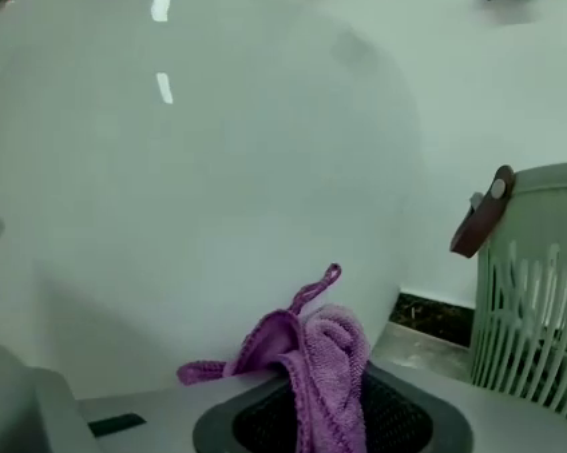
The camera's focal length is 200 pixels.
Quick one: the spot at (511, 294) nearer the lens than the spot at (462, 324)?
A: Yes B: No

A: Yes

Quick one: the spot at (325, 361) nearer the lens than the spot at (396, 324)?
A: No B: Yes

B: Yes

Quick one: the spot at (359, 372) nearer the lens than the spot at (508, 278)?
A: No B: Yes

B: Yes

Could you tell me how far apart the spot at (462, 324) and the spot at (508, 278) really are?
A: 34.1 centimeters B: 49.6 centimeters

A: 34.1 centimeters

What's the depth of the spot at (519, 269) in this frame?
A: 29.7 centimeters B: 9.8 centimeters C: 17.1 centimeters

B: 9.8 centimeters

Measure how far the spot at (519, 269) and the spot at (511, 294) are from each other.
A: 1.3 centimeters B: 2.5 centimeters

B: 2.5 centimeters

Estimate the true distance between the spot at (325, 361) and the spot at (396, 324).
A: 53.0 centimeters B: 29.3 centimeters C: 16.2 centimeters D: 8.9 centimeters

A: 53.0 centimeters

